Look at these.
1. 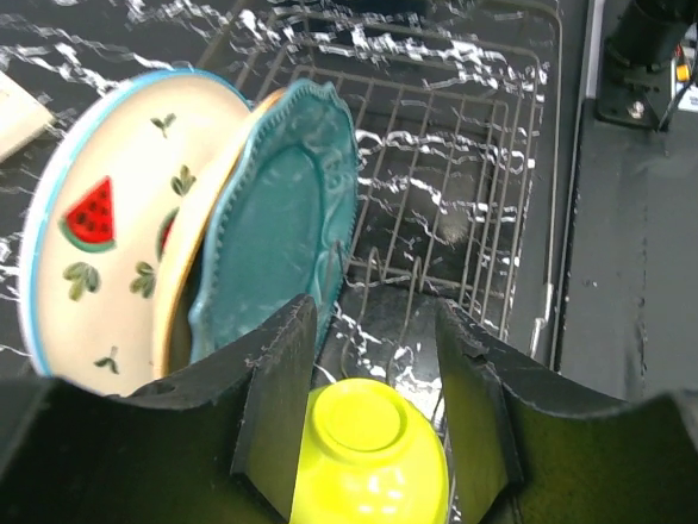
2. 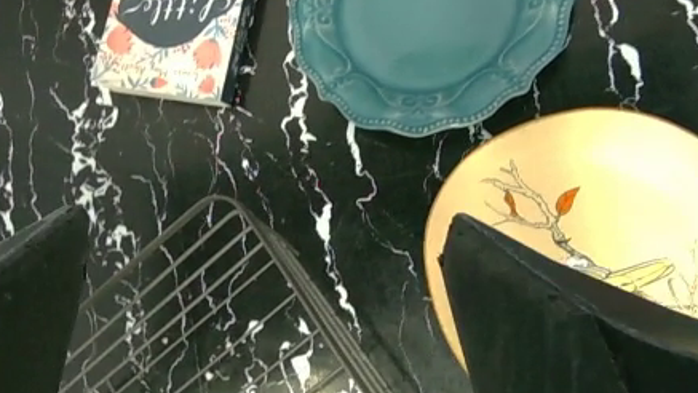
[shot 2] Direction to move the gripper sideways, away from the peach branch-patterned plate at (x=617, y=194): left.
